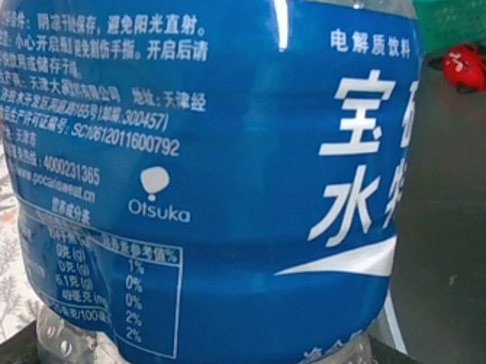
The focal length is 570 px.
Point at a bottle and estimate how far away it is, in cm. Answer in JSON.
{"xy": [206, 76], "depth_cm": 6.2}
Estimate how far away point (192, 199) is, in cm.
6.6
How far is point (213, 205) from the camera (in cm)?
6.6
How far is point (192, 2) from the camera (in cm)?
6.1
